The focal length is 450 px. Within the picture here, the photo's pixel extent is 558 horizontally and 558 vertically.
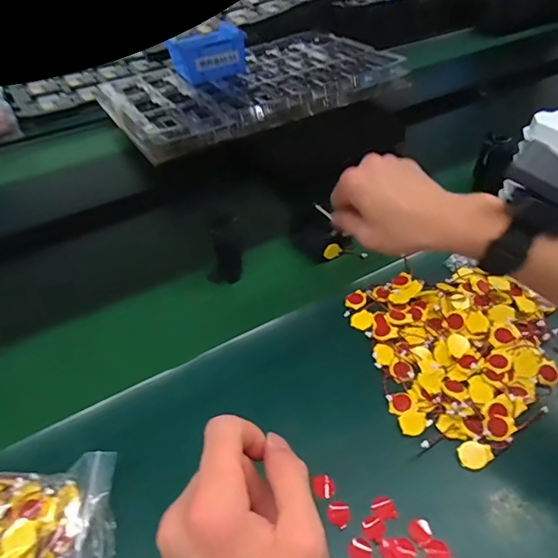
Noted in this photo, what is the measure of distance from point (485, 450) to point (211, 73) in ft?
2.40

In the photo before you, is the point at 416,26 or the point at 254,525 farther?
the point at 416,26

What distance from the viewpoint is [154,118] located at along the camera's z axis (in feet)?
2.38

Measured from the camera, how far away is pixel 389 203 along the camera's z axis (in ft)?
1.19

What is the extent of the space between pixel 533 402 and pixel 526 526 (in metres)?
0.10

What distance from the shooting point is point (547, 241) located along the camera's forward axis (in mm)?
310

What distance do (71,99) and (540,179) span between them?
912 mm

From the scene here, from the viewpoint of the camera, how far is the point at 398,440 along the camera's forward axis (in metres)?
0.36

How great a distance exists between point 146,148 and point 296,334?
399 mm

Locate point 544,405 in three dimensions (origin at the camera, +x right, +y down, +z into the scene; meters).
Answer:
(0.221, 0.106, 0.375)

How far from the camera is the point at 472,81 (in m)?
0.92

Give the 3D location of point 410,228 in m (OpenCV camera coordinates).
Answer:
(0.105, -0.040, 0.358)

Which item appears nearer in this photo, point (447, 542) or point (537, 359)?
point (447, 542)

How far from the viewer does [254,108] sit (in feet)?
2.36

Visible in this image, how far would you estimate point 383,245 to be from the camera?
0.38 m

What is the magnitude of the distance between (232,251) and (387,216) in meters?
0.20

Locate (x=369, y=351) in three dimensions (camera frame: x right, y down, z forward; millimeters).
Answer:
(83, 67, 415)

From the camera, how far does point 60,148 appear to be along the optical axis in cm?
86.2

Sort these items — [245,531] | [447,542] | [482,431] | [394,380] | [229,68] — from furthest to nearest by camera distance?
[229,68] > [394,380] > [482,431] > [447,542] > [245,531]

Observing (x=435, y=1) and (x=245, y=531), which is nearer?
(x=245, y=531)

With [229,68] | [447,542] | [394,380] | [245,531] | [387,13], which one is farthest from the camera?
[387,13]

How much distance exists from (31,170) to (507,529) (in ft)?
2.96

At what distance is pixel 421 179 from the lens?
0.38 meters
